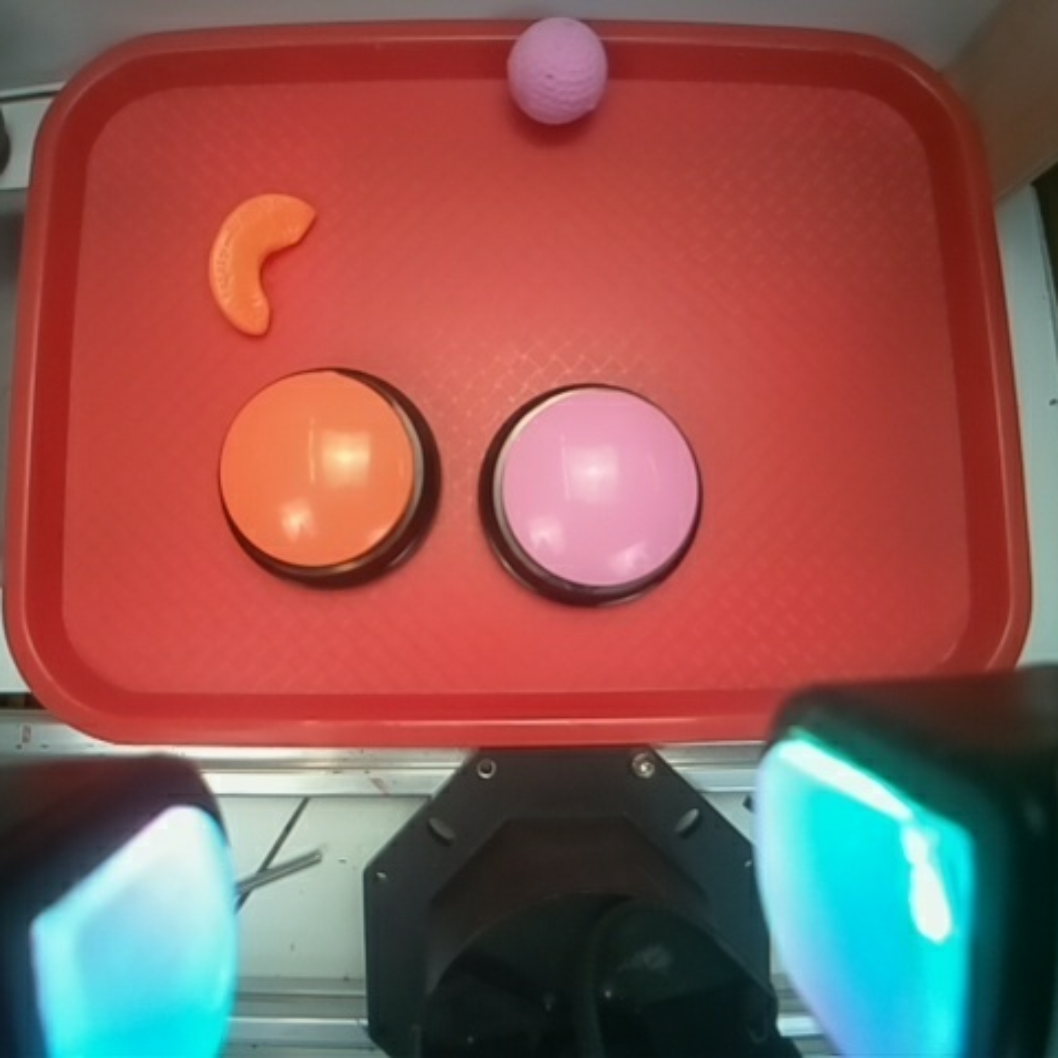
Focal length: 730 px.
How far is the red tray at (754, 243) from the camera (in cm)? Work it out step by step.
Real span ≈ 41.3 cm
Edges: (16, 388), (1010, 379)
Span in the image = √((1010 − 16)² + (388 − 379)²) = 994 px
Distance = focal length × real span / span in the image = 730 × 41.3 / 994 = 30.3 cm
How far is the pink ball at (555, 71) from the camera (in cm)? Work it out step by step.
Real span ≈ 4.0 cm
Edges: (508, 71), (605, 71)
Span in the image = 605 − 508 = 97 px
Distance = focal length × real span / span in the image = 730 × 4.0 / 97 = 30.1 cm
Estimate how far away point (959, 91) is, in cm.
30.7
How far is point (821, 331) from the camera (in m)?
0.307
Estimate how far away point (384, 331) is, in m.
0.303
